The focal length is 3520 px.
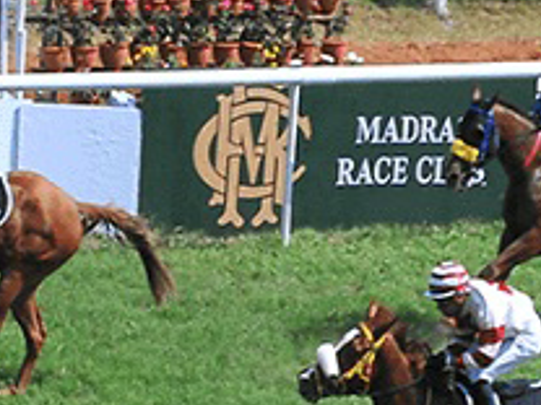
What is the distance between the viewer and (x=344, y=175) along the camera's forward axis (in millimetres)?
20970

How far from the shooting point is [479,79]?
68.8ft

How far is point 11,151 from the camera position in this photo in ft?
66.1

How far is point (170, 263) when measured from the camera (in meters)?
20.1

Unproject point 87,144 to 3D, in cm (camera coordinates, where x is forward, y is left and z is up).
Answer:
(2029, 106, 34)

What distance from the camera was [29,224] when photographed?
1756cm

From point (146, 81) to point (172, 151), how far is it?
21.8 inches

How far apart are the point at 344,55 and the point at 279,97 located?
19.8 ft

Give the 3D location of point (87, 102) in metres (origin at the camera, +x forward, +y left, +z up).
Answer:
(20.78, 1.08, 0.59)

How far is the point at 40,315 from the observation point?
18.2 m

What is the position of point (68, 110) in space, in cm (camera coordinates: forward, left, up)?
(2020, 116, 53)

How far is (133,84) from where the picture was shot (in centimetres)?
2009

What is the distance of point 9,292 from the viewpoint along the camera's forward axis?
17.5m

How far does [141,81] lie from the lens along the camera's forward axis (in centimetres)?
2012
